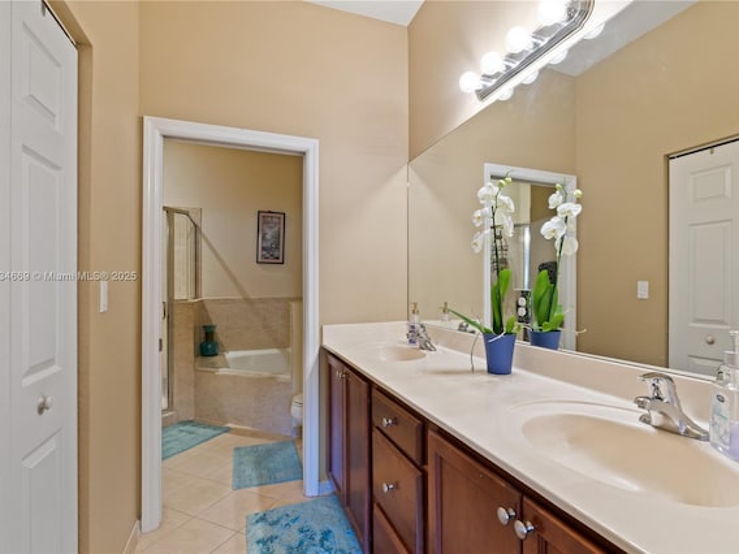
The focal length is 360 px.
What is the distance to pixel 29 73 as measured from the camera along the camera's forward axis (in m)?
0.97

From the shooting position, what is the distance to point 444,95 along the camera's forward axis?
193 cm

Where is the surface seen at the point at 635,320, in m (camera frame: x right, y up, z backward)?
(0.77, -0.13, -1.01)

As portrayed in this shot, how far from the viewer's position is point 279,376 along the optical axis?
9.99ft

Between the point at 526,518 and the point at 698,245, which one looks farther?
the point at 698,245

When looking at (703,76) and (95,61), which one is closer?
(703,76)

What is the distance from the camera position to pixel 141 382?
176 centimetres

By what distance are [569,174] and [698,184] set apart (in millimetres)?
376

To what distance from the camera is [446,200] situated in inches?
77.7

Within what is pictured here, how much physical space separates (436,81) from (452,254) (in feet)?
3.18

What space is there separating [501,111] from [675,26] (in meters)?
0.67

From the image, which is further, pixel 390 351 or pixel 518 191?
pixel 390 351

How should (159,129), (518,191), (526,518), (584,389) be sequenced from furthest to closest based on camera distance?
(159,129) > (518,191) > (584,389) > (526,518)

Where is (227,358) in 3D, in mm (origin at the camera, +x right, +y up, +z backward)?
(-1298, -747, -3398)

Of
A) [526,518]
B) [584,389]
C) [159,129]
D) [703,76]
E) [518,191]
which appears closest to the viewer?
[526,518]

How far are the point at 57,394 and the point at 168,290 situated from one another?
7.04ft

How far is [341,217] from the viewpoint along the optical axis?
2.12 metres

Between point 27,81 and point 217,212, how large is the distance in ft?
8.65

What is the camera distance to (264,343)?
3.59 m

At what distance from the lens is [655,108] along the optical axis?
0.95m

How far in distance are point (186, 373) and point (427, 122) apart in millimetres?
2720

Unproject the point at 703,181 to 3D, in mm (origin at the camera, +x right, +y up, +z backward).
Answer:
(827, 236, -858)

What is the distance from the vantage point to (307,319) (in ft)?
6.71
